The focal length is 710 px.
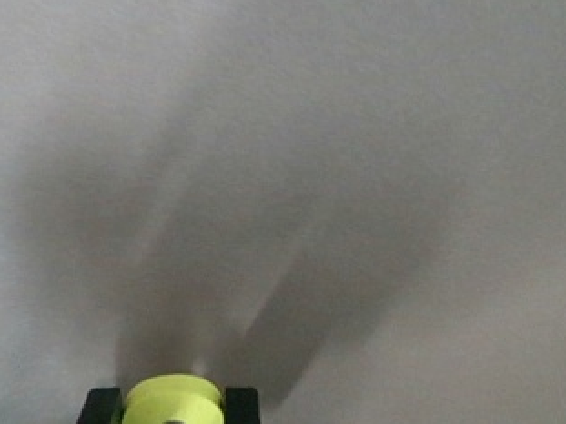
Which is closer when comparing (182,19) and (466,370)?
(182,19)

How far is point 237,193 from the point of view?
158 mm

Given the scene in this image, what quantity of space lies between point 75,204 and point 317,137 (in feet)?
0.183

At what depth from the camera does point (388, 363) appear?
17.4 cm

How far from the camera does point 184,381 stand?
15.7 cm

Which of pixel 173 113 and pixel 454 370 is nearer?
pixel 173 113

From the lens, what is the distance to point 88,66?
0.146 meters

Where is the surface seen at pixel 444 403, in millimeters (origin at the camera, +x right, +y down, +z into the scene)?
(39, 46, 179)

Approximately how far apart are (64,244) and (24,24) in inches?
1.93

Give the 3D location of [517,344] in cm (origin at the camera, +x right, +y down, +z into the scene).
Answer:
(5.6, 3.2, 17.8)

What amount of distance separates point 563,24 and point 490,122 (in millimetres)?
27

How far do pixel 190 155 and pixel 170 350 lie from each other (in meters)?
0.046

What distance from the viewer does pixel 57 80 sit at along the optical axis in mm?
146

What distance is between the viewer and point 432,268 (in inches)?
6.67

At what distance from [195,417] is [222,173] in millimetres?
54

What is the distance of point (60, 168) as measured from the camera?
151 millimetres

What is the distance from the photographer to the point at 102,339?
162 mm

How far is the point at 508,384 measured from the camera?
18.0 cm

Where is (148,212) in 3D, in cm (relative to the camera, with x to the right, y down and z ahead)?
(-3.0, 0.0, 15.6)

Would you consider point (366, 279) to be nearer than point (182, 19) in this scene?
No

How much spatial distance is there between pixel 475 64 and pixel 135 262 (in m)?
0.088
